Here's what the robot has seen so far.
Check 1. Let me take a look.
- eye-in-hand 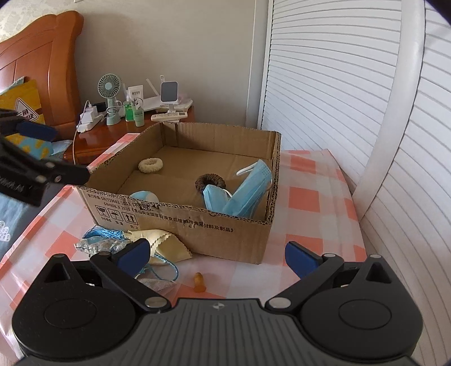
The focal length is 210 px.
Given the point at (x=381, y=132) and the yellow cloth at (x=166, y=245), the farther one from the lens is the point at (x=381, y=132).
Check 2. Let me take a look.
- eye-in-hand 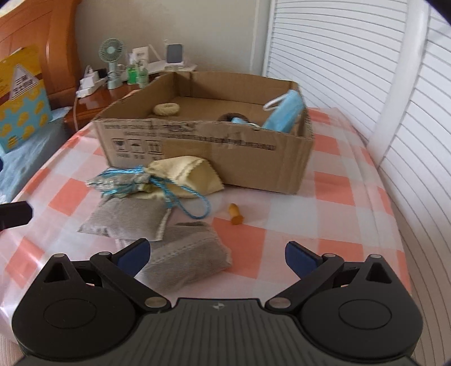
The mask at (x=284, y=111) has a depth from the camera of 21 centimetres.
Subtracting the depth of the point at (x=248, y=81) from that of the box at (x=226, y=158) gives -16 centimetres.
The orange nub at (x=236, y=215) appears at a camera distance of 21 centimetres.
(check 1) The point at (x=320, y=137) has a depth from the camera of 53 centimetres.
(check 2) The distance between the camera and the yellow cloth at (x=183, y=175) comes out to 21 centimetres.
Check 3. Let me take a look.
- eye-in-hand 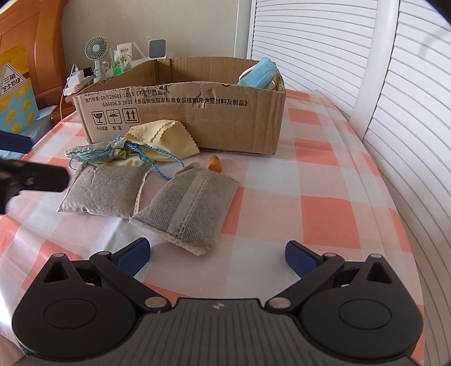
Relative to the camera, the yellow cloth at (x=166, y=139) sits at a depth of 20 centimetres.
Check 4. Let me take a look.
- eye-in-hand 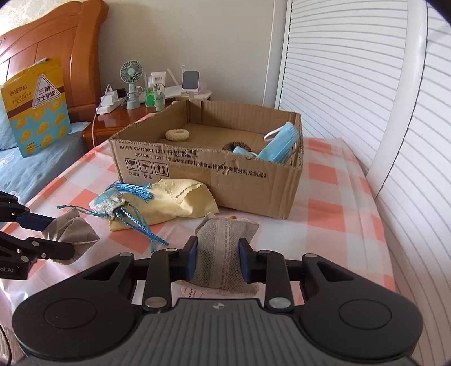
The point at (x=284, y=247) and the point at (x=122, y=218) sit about 19 centimetres from each other.
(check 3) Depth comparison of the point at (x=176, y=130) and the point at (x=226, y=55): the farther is the point at (x=226, y=55).
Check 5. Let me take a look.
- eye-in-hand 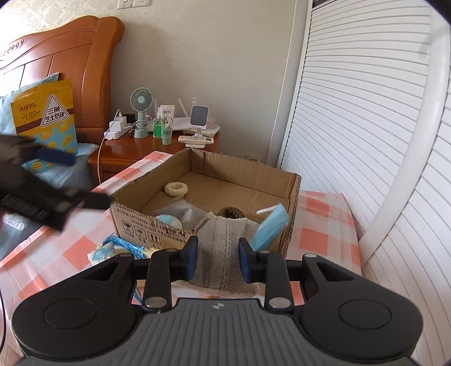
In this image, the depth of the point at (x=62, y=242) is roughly 28 centimetres.
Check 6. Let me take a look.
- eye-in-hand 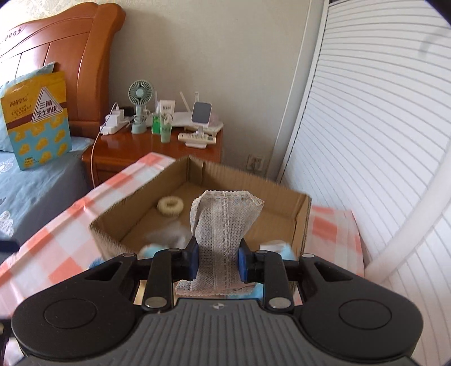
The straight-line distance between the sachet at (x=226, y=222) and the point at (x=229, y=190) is 28 centimetres.
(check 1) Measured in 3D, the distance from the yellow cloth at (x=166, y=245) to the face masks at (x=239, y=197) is 10 centimetres.
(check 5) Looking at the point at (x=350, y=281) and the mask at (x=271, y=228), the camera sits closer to the point at (x=350, y=281).
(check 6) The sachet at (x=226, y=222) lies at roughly 13 centimetres from the camera.
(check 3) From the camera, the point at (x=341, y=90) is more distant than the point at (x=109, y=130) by 17 centimetres.
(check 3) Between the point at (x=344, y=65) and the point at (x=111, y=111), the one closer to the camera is the point at (x=111, y=111).
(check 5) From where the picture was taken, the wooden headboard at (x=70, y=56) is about 63 centimetres away.
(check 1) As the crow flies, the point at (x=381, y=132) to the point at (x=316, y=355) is 37 centimetres.
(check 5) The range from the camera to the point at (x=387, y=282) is 26 centimetres.
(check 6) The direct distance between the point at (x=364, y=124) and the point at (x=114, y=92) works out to 103 centimetres.
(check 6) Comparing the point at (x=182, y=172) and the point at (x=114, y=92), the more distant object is the point at (x=114, y=92).
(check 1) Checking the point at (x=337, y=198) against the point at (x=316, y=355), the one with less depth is the point at (x=316, y=355).
